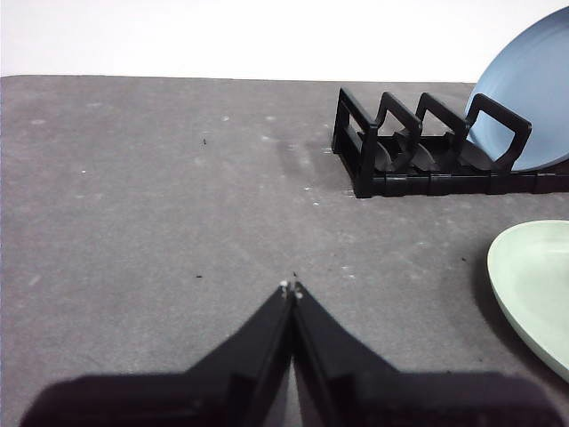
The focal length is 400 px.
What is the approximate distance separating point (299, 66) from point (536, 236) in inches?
20.73

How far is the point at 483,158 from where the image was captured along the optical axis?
458 millimetres

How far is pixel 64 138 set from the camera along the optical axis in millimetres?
478

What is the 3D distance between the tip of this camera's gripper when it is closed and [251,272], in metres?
0.192

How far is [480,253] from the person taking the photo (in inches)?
13.86

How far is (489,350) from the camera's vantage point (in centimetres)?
26.7

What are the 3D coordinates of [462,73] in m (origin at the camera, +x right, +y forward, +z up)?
(0.340, 0.804, 0.279)

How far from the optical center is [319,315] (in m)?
0.105

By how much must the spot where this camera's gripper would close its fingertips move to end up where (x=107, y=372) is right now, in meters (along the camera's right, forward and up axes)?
(-0.107, 0.112, -0.062)

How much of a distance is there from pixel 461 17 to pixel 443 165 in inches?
17.13

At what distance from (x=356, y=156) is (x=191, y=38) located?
0.416 metres

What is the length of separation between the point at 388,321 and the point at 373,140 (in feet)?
0.583

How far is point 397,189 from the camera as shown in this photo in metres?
0.420

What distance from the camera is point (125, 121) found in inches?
20.97

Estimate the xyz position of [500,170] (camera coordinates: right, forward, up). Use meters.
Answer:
(0.223, 0.433, 0.047)

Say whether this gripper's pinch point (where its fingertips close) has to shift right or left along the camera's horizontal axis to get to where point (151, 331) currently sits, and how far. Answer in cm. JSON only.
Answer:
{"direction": "left", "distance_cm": 9.0}

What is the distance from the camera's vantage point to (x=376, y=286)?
30.9 centimetres

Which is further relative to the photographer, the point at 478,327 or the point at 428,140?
the point at 428,140

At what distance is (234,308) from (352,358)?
8.16 inches

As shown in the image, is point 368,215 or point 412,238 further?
point 368,215

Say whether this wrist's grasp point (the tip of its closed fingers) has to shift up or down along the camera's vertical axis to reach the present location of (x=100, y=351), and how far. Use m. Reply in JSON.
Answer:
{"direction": "down", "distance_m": 0.053}

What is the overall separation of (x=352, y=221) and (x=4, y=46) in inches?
25.14

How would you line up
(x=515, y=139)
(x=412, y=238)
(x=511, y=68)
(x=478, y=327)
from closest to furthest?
1. (x=478, y=327)
2. (x=412, y=238)
3. (x=515, y=139)
4. (x=511, y=68)

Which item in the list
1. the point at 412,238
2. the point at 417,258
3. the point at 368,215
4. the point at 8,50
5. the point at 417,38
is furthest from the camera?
the point at 417,38

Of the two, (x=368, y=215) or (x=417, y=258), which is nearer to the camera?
(x=417, y=258)

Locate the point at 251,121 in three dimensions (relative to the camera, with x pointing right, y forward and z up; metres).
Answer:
(-0.056, 0.565, 0.130)

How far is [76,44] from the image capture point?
0.658 metres
